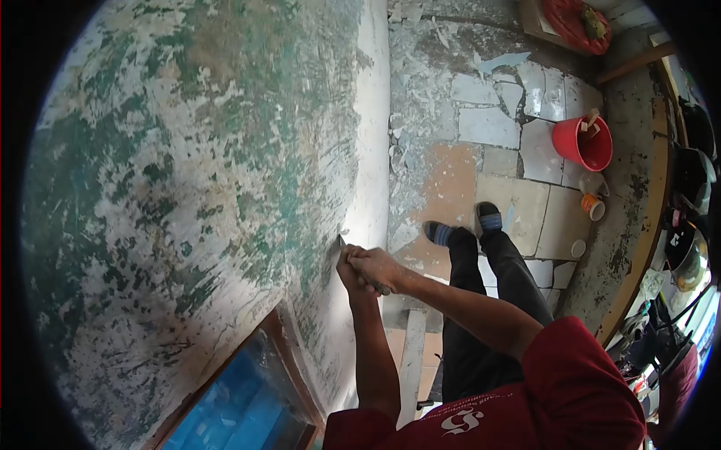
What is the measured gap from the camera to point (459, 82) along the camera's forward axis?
0.85 meters

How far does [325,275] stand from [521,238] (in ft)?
3.44

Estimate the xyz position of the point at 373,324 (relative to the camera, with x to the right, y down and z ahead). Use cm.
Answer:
(-0.1, 17.6, 42.3)

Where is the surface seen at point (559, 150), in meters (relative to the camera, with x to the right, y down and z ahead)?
(0.951, -0.419, 0.836)

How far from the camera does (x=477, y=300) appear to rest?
12.06 inches

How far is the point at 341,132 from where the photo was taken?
473mm

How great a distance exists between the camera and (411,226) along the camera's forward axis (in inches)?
45.93

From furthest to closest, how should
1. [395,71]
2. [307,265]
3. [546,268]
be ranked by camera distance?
[546,268], [395,71], [307,265]

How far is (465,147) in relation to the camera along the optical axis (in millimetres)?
966

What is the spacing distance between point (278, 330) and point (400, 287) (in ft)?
0.71

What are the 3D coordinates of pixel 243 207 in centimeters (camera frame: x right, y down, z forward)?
(-14.8, -2.9, 23.1)

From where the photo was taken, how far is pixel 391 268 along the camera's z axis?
369mm

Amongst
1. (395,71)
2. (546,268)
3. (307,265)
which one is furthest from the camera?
(546,268)

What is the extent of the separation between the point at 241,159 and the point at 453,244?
98.1 centimetres

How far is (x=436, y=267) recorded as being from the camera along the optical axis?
4.034ft

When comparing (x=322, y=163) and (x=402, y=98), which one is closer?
(x=322, y=163)

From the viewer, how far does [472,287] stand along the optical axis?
30.11 inches

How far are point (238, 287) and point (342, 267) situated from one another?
0.830 ft

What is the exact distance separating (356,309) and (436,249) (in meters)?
0.81

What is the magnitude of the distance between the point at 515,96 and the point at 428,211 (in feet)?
2.47

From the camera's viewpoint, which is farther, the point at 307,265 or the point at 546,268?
the point at 546,268

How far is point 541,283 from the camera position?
1.12 m

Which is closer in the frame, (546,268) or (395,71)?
(395,71)
